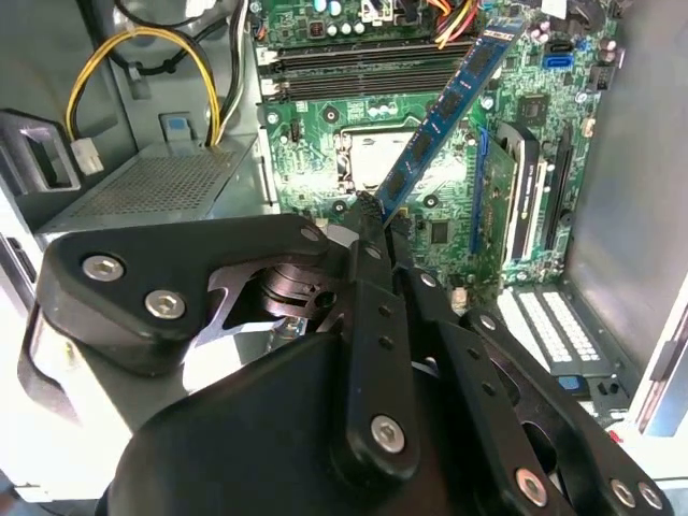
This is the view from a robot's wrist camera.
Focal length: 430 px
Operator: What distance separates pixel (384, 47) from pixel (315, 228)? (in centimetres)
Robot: Best guess: 21 cm.
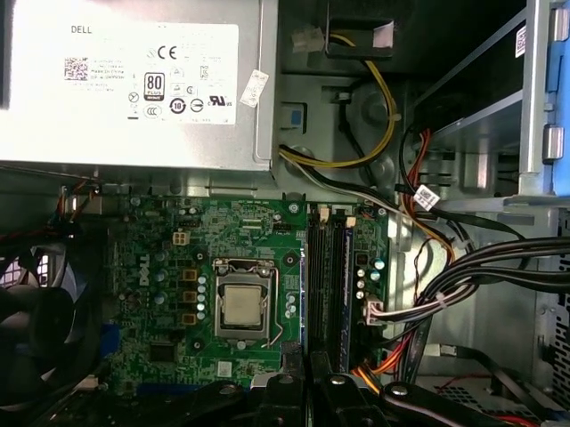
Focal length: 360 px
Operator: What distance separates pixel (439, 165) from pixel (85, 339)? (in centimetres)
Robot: Best guess: 30 cm.
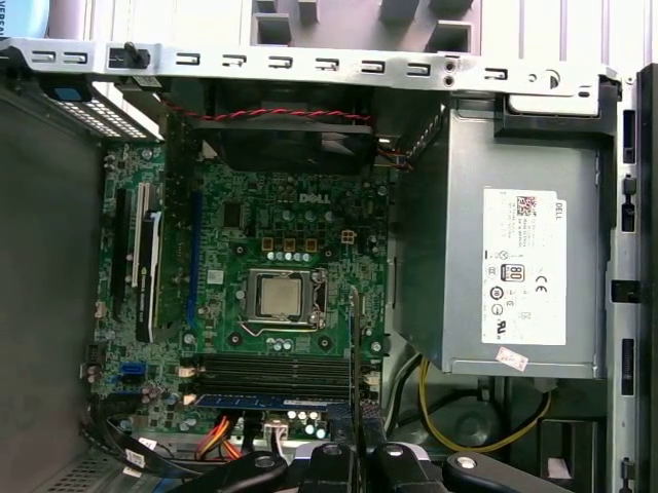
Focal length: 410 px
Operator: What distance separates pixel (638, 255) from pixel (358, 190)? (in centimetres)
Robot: Best guess: 20 cm.
